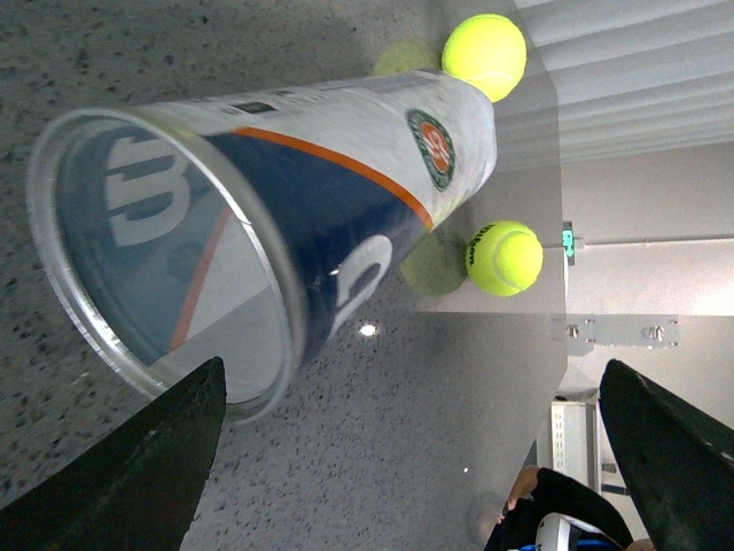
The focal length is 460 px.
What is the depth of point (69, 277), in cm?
11.9
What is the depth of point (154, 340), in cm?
13.7
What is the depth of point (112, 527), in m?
0.06
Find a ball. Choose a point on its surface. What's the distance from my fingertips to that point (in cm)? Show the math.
Where the fingertips would meet: pixel (406, 378), depth: about 10.2 cm
Ball: pixel (485, 52), depth: about 34.7 cm
Ahead = object depth - fingertip depth = 34.7 - 10.2 = 24.5 cm
Right of the fingertips: about 8.2 cm
Down from the fingertips: about -19.7 cm
Straight-line distance = sqrt(ahead^2 + right^2 + down^2) = sqrt(24.5^2 + 8.2^2 + (-19.7)^2) = 32.5 cm
